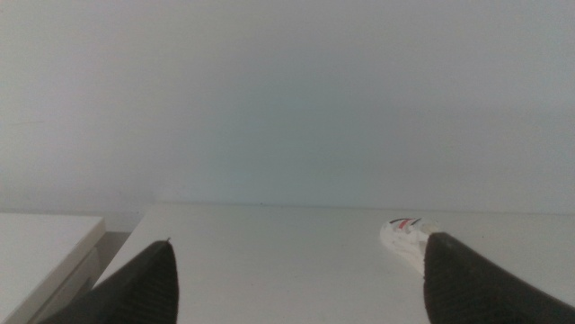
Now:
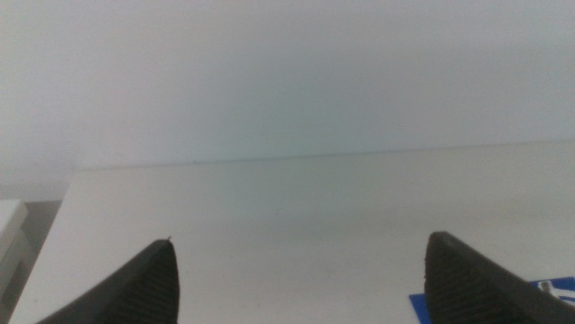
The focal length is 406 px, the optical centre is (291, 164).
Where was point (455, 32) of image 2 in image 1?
[524, 93]
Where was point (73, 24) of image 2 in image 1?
[180, 66]
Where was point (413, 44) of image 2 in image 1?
[482, 101]
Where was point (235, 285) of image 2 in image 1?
[299, 304]
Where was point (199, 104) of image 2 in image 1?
[274, 146]
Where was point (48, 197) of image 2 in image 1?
[126, 228]
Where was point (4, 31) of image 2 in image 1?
[123, 68]
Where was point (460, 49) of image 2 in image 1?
[529, 109]
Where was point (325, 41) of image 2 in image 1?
[396, 94]
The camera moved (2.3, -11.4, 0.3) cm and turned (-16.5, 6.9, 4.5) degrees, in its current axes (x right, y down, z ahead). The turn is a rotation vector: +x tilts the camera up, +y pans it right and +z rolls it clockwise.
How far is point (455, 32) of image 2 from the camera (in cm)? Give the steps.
Match in image 1: (524, 93)
Lens distortion: small
Corrected for the turn = (524, 93) rotated by (16.5, -6.9, -4.5) degrees = (471, -47)
Disparity in y = -47 - 32 = -79 px
Pixels from centre = -47 - 164 = -211 px
Depth = (focal length · move down - pixels from centre · move ahead) / disparity = (406 · (-11.4) - (-211) · 0.3) / (-79) = (-4628.4 - (-63.3)) / (-79) = -4565.1 / (-79) = 57.8 cm
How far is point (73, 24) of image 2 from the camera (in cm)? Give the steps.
Match in image 1: (180, 66)
Lens distortion: small
Corrected for the turn = (180, 66) rotated by (16.5, -6.9, -4.5) degrees = (94, -66)
Disparity in y = -66 - 24 = -90 px
Pixels from centre = -66 - 164 = -230 px
Depth = (focal length · move down - pixels from centre · move ahead) / disparity = (406 · (-11.4) - (-230) · 0.3) / (-90) = (-4628.4 - (-69)) / (-90) = -4559.4 / (-90) = 50.7 cm
